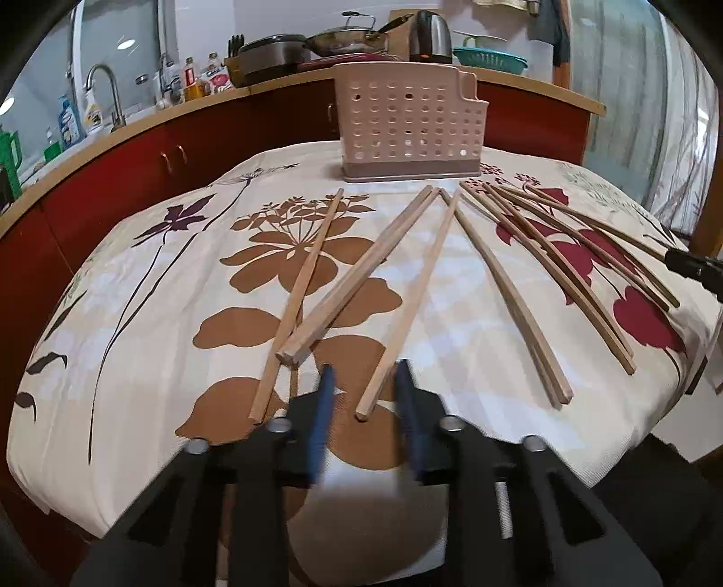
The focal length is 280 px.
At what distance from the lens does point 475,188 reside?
288 millimetres

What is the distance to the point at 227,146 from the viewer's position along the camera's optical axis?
0.737m

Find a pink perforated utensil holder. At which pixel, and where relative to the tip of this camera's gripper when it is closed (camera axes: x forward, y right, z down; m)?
(409,129), offset (0.133, 0.052, -0.230)

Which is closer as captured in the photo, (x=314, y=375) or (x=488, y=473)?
(x=488, y=473)

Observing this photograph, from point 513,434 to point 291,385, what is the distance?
10.8cm

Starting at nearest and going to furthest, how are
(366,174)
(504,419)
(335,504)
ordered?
(335,504) → (504,419) → (366,174)

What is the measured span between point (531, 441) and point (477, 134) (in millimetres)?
348

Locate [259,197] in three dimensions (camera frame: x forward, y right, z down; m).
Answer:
(0.299, -0.125, -0.127)

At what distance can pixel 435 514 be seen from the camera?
8.1 centimetres

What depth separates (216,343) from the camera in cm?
14.7

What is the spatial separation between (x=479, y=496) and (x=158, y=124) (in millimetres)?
879

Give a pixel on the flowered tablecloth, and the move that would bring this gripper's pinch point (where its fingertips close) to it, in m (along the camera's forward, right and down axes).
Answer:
(148, 316), offset (0.035, -0.164, -0.025)

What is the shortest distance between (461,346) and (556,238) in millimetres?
170

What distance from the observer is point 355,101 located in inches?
9.29

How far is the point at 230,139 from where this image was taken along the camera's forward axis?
0.737 m

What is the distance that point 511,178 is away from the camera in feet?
1.051

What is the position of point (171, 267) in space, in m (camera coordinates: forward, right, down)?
(0.209, -0.176, -0.033)

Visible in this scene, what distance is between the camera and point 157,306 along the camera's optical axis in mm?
173

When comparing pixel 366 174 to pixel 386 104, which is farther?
pixel 366 174
